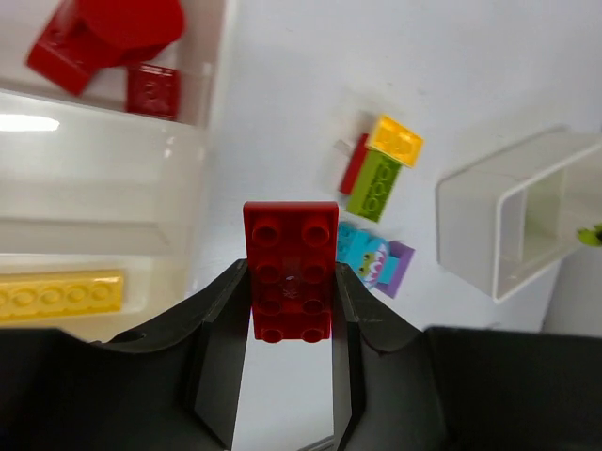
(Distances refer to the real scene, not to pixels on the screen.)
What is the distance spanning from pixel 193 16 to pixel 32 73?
107 mm

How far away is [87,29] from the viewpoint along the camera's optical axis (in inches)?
7.70

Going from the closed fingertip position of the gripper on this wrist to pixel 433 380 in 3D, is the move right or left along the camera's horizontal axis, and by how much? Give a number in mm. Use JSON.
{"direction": "right", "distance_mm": 18}

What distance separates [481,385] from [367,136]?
361mm

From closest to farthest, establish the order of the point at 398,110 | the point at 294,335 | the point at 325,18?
the point at 294,335
the point at 325,18
the point at 398,110

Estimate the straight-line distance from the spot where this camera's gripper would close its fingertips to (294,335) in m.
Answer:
0.027

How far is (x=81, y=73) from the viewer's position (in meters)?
0.228

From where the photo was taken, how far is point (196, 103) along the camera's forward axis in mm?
227

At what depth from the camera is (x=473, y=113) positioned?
45.6 centimetres

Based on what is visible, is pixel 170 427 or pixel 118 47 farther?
pixel 118 47

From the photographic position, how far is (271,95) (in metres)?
0.318

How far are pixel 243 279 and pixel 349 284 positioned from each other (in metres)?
0.036

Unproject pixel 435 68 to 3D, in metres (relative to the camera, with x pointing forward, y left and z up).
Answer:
(0.402, -0.147, 0.176)

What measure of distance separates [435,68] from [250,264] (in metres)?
0.370

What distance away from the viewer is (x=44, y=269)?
26.5cm

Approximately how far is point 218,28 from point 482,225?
33.6cm

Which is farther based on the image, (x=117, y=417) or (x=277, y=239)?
(x=277, y=239)

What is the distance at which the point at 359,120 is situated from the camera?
1.223ft

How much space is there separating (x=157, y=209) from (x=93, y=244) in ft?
0.172

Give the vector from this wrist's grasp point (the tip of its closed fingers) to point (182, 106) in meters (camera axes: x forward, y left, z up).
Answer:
(0.103, 0.076, 0.100)

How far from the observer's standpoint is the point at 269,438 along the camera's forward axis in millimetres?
443

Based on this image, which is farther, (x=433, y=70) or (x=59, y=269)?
(x=433, y=70)

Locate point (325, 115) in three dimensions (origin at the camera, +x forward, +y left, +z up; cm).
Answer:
(35.1, -2.4, 10.8)

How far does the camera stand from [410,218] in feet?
1.485

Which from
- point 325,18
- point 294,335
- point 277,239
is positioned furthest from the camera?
point 325,18

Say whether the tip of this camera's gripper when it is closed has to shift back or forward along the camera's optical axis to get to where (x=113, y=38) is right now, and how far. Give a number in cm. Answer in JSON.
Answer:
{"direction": "forward", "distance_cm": 4.4}

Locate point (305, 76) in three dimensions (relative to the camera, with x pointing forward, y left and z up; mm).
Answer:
(328, -4, 136)
